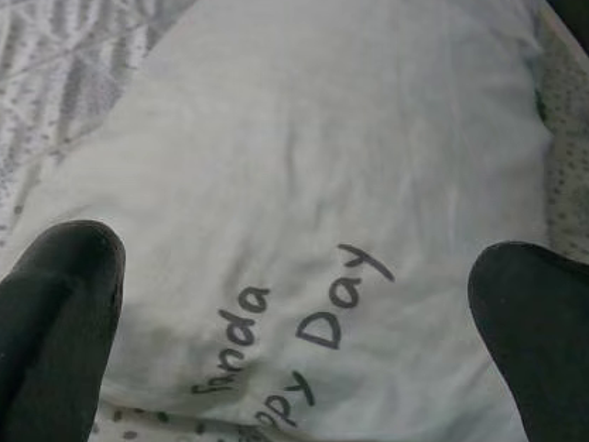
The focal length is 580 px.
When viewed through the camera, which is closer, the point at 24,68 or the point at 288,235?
the point at 288,235

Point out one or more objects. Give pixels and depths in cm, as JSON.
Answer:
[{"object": "white pillow", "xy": [332, 141], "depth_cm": 35.3}]

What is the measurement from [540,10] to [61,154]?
75.0 centimetres

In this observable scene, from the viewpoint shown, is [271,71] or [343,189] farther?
[271,71]

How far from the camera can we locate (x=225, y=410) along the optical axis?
1.126 feet

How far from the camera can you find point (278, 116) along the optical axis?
35.6cm

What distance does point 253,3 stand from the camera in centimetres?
44.9

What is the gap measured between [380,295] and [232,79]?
0.561ft

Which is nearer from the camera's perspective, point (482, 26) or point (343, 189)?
point (343, 189)

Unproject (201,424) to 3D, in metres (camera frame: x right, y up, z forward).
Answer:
(-0.063, -0.138, 0.385)

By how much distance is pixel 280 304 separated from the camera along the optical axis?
315mm

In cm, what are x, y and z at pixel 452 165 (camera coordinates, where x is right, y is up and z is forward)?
(10.1, 3.5, 37.4)

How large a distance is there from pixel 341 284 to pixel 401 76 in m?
0.168

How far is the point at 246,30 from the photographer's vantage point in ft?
1.374

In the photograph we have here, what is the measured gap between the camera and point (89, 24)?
0.615m

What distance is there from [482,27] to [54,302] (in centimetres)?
48.1

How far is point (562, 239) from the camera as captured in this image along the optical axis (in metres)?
0.598

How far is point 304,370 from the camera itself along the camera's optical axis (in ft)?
1.028
